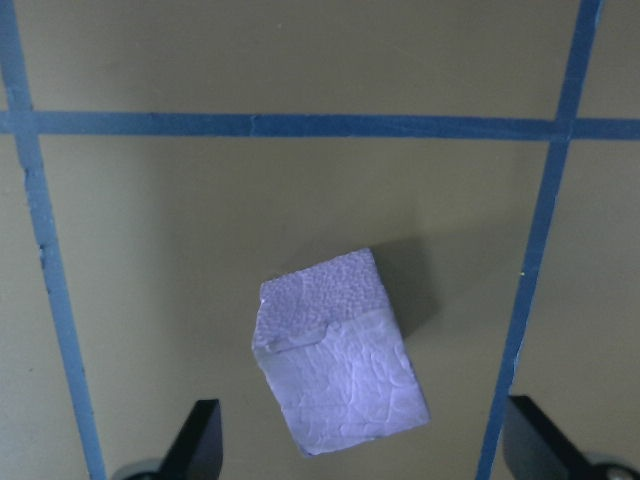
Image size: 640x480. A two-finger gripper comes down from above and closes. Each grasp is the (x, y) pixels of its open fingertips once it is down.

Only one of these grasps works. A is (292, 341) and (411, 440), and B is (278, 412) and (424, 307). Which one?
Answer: B

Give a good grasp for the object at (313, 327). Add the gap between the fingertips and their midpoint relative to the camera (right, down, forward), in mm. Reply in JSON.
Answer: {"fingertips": [[259, 371], [422, 317]], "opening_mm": 79, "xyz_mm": [6, 49, 211]}

